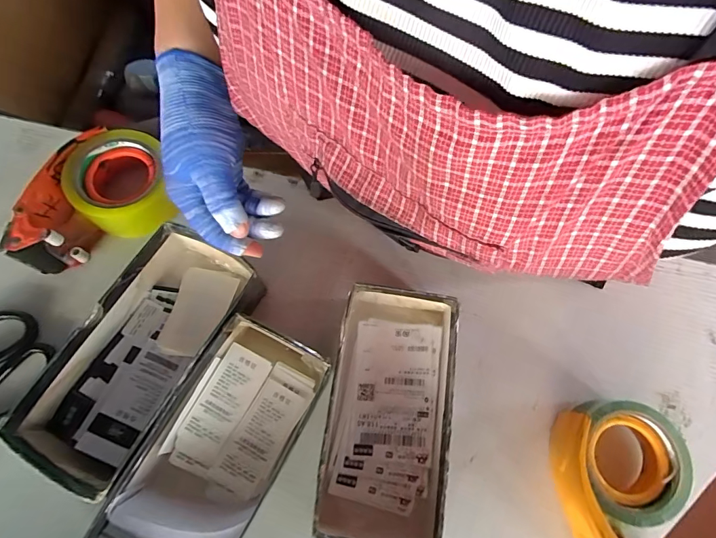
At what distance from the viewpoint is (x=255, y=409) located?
36.8 centimetres

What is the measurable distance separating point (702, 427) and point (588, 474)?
0.526 feet

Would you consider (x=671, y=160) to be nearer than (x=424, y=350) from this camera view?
Yes

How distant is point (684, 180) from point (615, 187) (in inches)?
0.85

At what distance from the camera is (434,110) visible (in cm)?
16.1

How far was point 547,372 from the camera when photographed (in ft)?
1.333

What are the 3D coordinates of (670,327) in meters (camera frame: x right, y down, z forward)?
(0.346, 0.065, 0.439)

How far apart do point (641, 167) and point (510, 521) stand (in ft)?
1.130

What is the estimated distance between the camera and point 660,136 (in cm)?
13.7

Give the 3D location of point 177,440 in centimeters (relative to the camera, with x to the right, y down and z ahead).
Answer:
(-16.2, 15.4, 36.3)

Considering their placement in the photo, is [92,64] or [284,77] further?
[92,64]

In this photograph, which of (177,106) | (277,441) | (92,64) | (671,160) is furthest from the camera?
(92,64)

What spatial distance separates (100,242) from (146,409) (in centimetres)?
19.6

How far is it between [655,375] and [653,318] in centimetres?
6.3

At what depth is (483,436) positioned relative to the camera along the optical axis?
15.24 inches

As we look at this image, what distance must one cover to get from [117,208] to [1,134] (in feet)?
0.763

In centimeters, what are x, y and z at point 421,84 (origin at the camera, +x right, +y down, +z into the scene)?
(2.5, -7.2, 15.7)

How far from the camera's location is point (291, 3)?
0.190 metres

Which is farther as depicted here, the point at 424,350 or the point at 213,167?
the point at 424,350

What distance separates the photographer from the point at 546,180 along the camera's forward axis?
0.162 meters

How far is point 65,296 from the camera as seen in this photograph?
0.419 m

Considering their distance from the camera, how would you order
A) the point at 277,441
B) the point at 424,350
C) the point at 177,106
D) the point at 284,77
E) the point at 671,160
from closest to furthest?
the point at 671,160 < the point at 284,77 < the point at 177,106 < the point at 277,441 < the point at 424,350

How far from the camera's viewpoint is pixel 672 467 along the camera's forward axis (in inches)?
13.37
